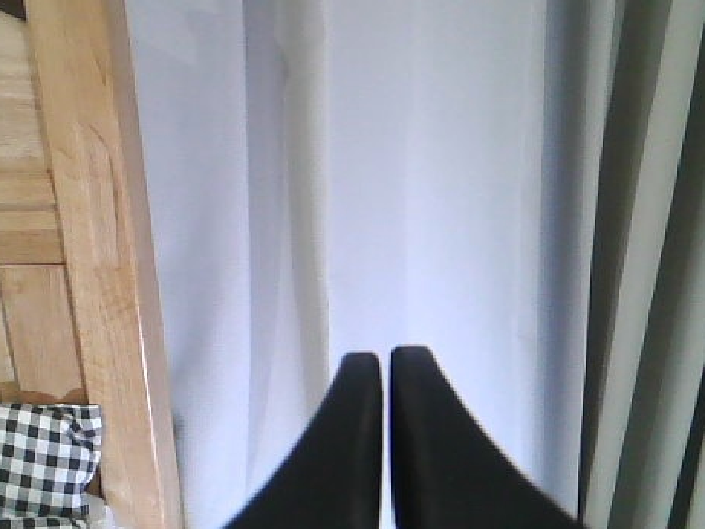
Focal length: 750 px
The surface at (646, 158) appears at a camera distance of 33 in.
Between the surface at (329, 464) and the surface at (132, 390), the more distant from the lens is the surface at (132, 390).
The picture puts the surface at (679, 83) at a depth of 32 in.
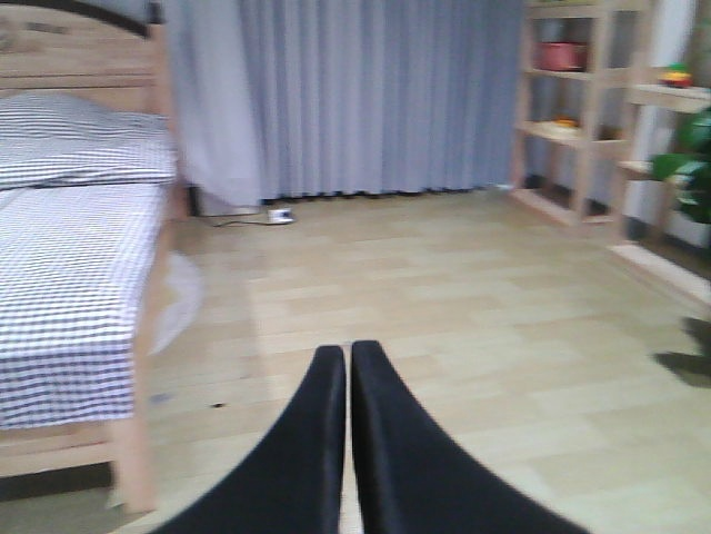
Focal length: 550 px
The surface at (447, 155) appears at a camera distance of 139 in.
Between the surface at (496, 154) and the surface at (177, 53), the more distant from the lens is the surface at (496, 154).
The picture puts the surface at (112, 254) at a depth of 55 in.
